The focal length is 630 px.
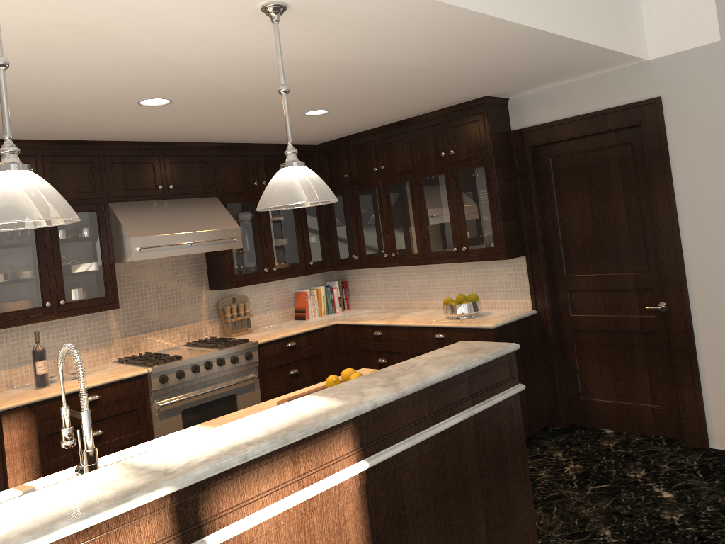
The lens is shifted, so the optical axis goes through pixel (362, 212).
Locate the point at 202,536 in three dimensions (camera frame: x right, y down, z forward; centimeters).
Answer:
(-43, 88, 169)

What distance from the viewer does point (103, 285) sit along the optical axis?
4568 mm

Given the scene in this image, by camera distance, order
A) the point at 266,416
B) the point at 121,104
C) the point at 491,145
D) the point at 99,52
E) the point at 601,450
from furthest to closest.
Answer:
the point at 491,145, the point at 601,450, the point at 121,104, the point at 99,52, the point at 266,416

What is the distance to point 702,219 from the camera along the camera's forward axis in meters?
4.03

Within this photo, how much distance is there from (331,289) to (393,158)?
5.14 feet

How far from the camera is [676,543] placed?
302cm

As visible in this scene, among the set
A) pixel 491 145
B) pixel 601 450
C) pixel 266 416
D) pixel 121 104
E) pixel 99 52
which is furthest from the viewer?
pixel 491 145

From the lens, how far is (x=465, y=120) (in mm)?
4916

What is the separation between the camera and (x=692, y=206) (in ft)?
13.4

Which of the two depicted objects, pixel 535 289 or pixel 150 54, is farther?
pixel 535 289

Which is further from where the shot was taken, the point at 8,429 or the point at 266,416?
the point at 8,429

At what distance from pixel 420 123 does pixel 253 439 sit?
12.3ft

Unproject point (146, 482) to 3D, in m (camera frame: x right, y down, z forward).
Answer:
(-0.57, 0.71, 1.65)

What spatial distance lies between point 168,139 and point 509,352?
3.28 m

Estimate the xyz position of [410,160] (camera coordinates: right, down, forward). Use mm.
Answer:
(414, -448, 5340)

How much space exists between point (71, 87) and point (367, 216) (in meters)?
3.06

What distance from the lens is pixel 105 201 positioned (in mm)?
4639

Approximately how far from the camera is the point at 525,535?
9.05 feet

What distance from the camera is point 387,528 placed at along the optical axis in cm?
219

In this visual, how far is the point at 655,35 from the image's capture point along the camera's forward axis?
13.7ft

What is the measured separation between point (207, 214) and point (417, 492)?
3267mm

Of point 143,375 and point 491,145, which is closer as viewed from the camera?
point 143,375

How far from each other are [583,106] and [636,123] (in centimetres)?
40
